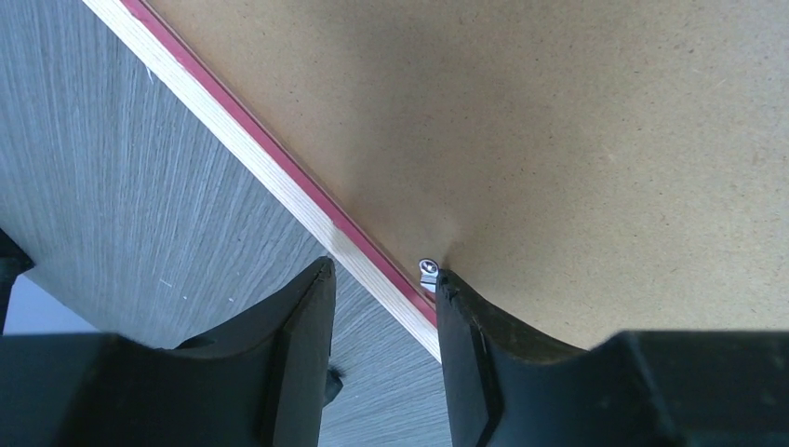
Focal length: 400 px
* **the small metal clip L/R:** Right
